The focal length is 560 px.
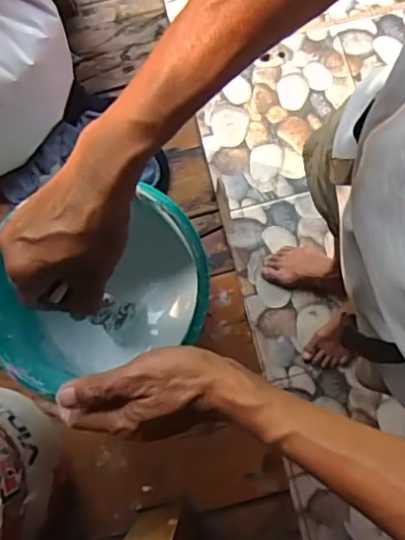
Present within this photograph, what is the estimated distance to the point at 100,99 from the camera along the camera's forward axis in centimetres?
59.8

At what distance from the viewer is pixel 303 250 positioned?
1296mm

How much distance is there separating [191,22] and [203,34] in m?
0.012

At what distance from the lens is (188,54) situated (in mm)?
305

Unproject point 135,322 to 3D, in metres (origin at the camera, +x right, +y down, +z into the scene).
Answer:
(-0.060, 0.046, 0.515)

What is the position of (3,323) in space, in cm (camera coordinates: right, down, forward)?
(-15.2, 4.0, 44.2)

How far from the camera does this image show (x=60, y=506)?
569 millimetres

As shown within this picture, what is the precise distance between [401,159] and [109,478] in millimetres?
416

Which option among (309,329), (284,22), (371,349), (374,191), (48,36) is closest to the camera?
(284,22)

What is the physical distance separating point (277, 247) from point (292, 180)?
0.175 metres

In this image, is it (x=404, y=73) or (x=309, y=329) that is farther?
(x=309, y=329)

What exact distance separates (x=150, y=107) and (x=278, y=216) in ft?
3.403

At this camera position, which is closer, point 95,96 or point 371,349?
point 371,349

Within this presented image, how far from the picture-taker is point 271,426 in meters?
0.347

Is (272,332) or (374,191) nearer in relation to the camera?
(374,191)

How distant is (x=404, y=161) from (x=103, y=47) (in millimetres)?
419

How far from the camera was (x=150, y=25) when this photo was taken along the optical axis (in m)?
0.611

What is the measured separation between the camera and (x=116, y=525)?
548mm

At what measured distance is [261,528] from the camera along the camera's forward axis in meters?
0.535

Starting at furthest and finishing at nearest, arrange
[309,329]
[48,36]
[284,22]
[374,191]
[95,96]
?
[309,329], [95,96], [48,36], [374,191], [284,22]

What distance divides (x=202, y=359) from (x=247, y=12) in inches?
8.56

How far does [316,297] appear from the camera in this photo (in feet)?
4.235

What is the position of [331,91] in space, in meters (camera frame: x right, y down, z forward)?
(0.322, -0.446, 1.340)
